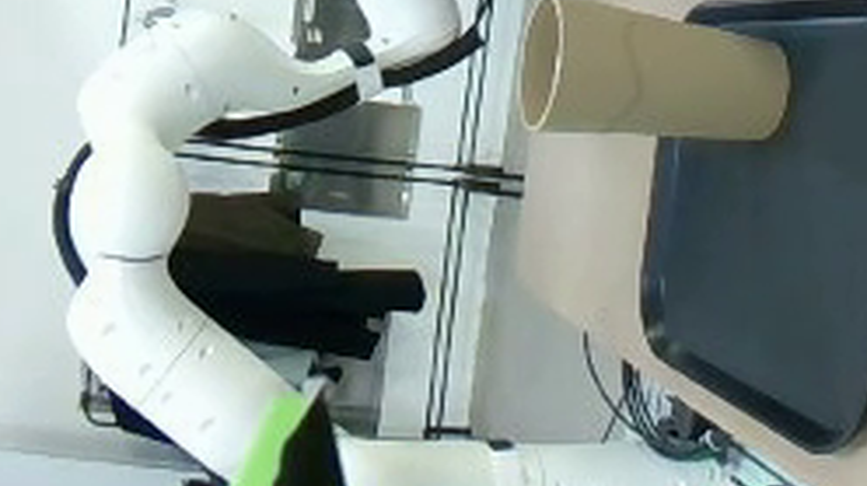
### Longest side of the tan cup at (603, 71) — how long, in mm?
That's around 170 mm.

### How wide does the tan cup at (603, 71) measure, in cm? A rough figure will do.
I'd put it at 7 cm.

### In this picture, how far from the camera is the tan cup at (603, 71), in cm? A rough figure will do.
Roughly 74 cm from the viewpoint.

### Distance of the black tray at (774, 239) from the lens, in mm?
It's about 789 mm away.

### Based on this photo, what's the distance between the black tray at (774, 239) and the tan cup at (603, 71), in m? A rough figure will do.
I get 0.16 m.

